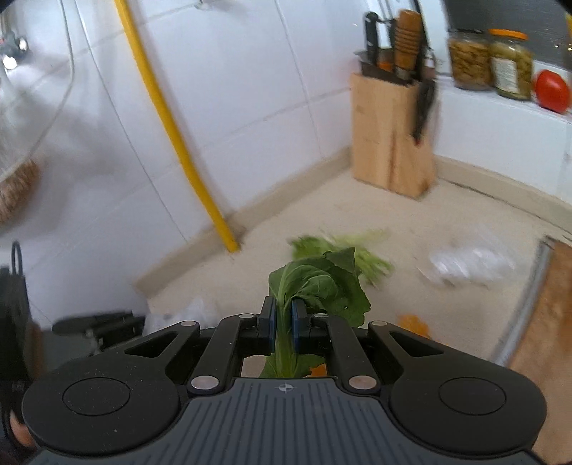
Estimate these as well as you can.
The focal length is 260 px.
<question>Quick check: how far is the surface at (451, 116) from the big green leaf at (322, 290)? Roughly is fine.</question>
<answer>420 mm</answer>
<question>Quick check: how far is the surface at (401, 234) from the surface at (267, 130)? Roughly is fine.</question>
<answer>289 mm</answer>
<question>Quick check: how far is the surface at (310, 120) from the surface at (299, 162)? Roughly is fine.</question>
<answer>90 mm</answer>
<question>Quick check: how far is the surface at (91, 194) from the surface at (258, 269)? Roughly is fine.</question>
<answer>292 mm</answer>
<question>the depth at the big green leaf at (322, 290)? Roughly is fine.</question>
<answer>136 mm</answer>
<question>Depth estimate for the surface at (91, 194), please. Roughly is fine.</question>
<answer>330 mm</answer>
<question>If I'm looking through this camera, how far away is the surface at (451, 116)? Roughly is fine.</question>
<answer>357 mm</answer>
